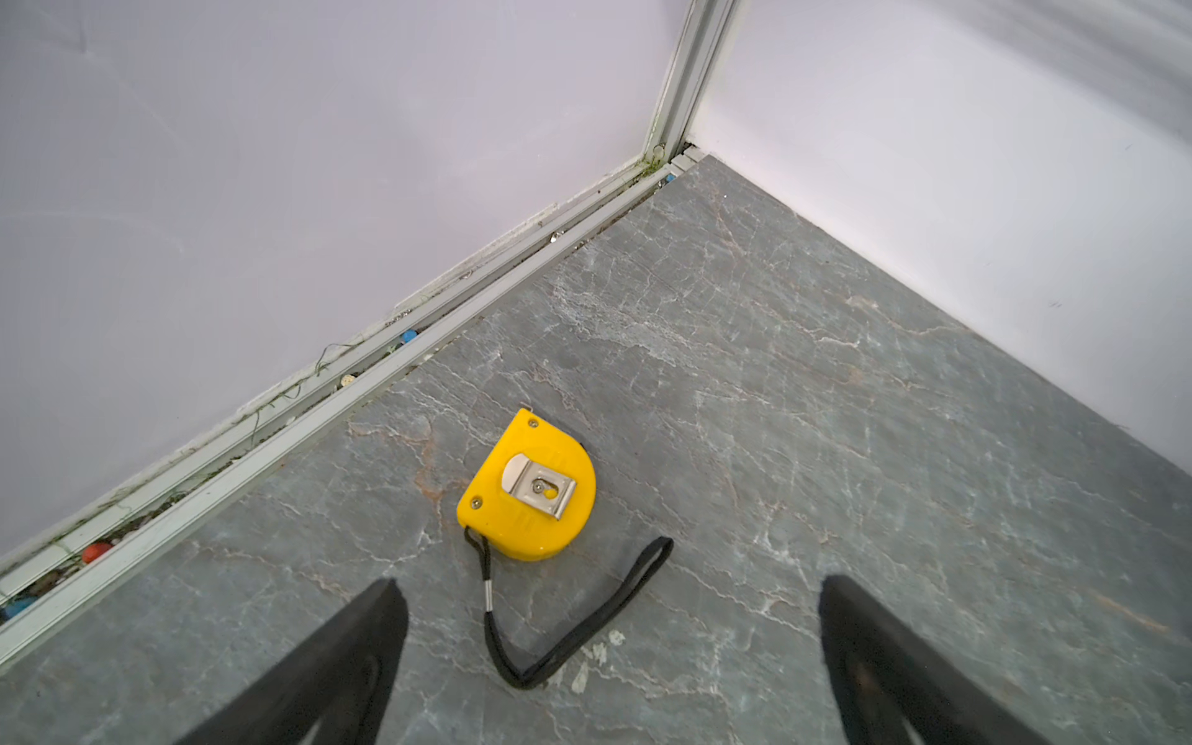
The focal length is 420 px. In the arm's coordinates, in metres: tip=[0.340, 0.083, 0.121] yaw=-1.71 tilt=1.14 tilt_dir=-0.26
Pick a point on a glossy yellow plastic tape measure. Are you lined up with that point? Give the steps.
Glossy yellow plastic tape measure: at (524, 492)
Where the gripper would land if lowered vertically: (534, 654)
Error right in the image: about -0.013 m
Error up in the image: about 0.056 m
Image right, in the arm's axes = (cos(yaw), sin(yaw)) = (cos(-1.71), sin(-1.71)) = (-0.139, -0.990)
Image up, in the arm's axes = (-sin(yaw), cos(yaw)) = (0.990, -0.139)
Move = error right * image right + error up * image up = -0.013 * (-0.139, -0.990) + 0.056 * (0.990, -0.139) = (0.057, 0.005) m
Target = tip + move = (0.340, 0.083) + (0.057, 0.005) = (0.397, 0.088) m
Distance to move = sqrt(0.057^2 + 0.005^2) = 0.057 m
Lined up (within 0.02 m)? 0.057 >= 0.02, so no
